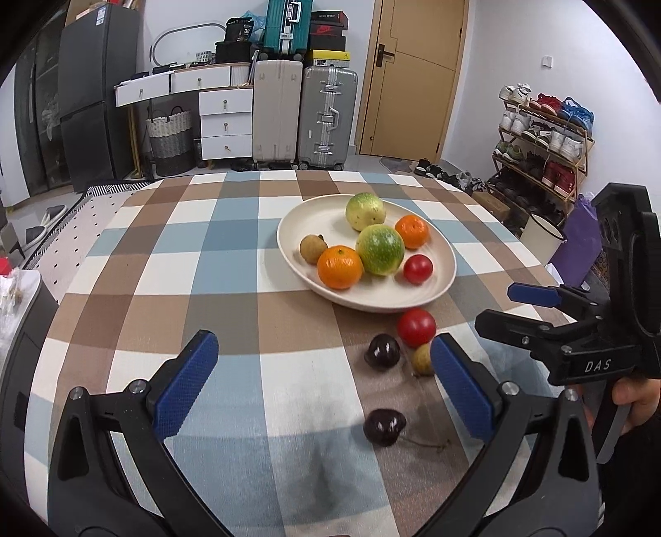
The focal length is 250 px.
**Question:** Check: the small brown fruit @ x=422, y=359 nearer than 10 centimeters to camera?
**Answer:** No.

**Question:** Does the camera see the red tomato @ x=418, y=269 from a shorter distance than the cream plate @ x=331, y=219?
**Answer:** Yes.

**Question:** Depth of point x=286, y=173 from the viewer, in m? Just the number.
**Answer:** 0.512

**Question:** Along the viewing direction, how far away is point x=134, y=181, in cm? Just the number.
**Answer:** 157.4

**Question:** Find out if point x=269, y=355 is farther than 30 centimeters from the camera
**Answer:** No.

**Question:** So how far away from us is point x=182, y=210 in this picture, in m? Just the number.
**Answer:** 0.365

